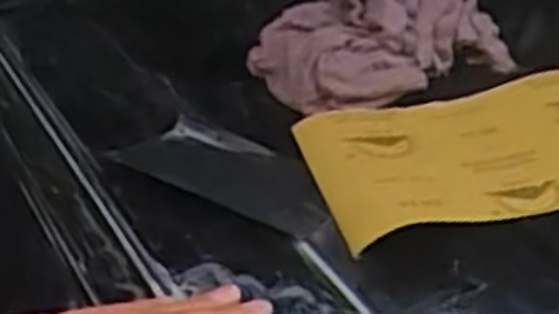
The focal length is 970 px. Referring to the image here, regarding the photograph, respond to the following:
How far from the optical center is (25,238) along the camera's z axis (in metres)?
0.60

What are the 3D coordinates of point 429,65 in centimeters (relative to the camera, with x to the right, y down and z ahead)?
(10.7, -6.5, 68.6)

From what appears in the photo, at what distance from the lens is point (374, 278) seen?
0.52 meters

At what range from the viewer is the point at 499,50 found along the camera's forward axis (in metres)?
0.69

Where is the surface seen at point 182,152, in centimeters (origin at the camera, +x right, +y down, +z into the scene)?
(-6.3, -0.3, 64.4)

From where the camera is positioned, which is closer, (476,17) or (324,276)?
(324,276)

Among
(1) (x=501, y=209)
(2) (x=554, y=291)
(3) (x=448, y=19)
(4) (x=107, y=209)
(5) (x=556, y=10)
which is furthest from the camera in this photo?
(5) (x=556, y=10)

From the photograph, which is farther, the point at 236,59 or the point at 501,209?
the point at 236,59

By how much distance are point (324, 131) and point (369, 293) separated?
0.15m

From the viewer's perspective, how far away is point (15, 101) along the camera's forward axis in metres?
0.77

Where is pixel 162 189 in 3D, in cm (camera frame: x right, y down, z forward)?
(-6.9, 2.0, 58.8)

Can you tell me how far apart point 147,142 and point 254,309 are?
189 mm

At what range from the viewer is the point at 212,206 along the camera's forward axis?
0.57m

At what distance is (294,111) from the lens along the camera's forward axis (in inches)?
26.59

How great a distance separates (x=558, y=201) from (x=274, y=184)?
0.17 meters

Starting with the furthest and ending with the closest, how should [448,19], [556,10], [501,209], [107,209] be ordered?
[556,10]
[448,19]
[107,209]
[501,209]

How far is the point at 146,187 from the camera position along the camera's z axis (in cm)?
59.6

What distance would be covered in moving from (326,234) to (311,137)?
0.301 ft

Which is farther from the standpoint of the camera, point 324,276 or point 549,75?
point 549,75

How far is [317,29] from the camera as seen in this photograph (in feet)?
2.40

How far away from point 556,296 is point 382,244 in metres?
0.10

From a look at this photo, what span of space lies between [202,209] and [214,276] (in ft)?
0.19

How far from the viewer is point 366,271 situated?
0.52 meters
